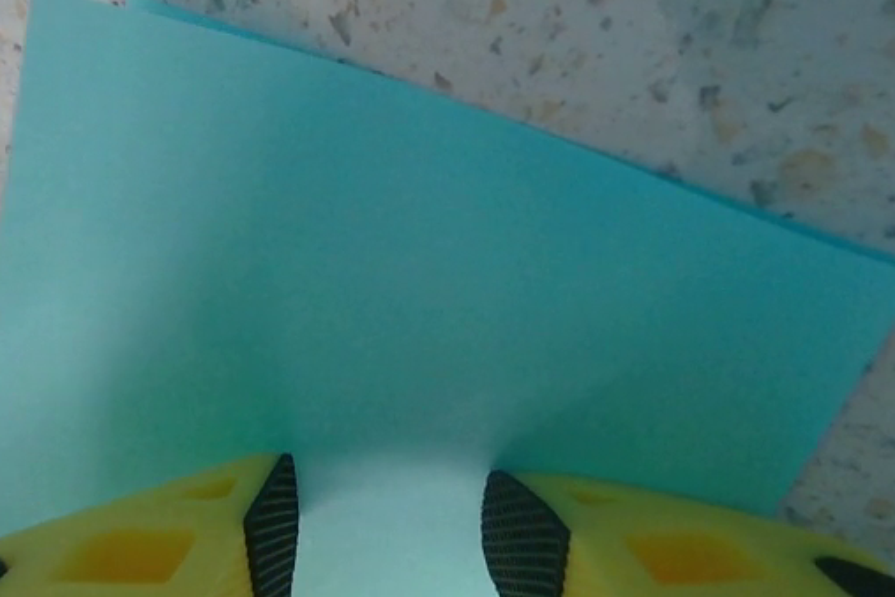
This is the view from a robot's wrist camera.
| fingertip-to-paper seen at [265, 248] lateral offset | left 1.9 cm |
| the paper seen at [265, 248] distance along gripper axis | 1.4 cm |
| EE vertical move in image to aim at the paper seen at [265, 248] | up |
